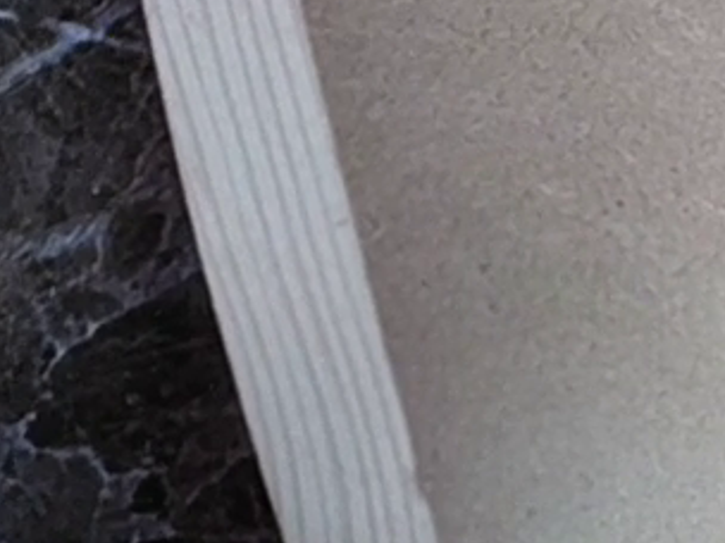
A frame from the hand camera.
The point at [552, 522] — depth? Roughly is fine. Somewhere near 9 cm.
Compute the norm of the vector from the point at [552, 522] to the rail at [268, 258]. Roughly is fine. Around 5 cm.
Give the 3D distance separating the point at [84, 396] and the point at [32, 103]. Roughly is fine. I'd say 3 cm.
